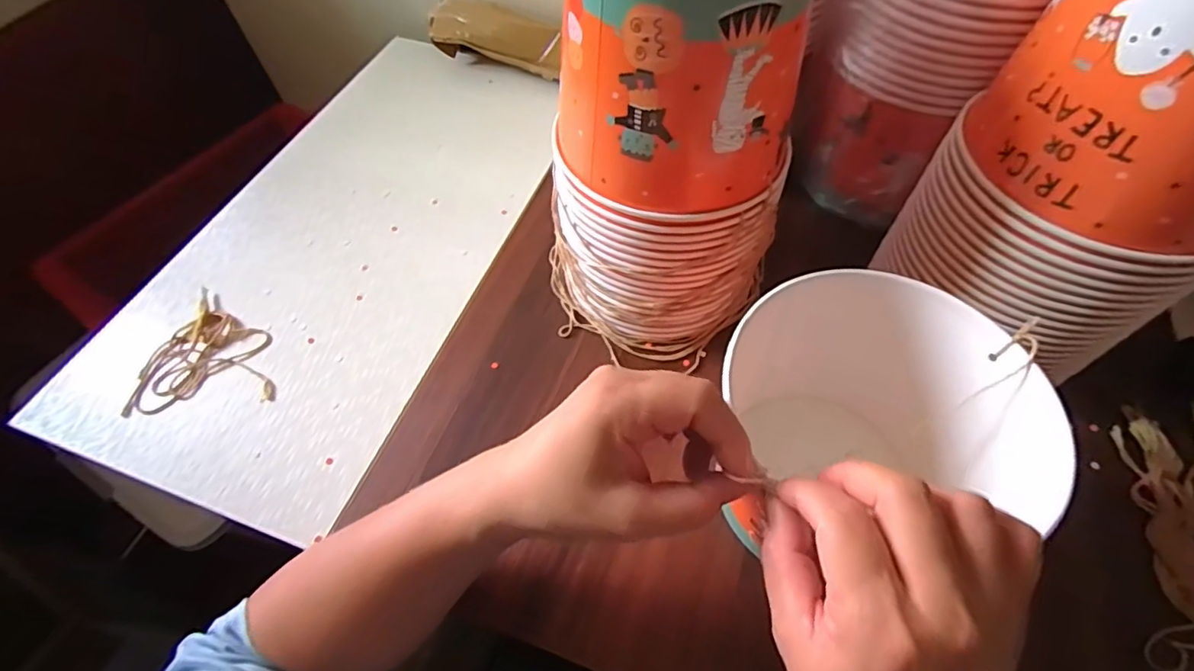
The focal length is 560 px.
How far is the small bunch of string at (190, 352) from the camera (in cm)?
45.5
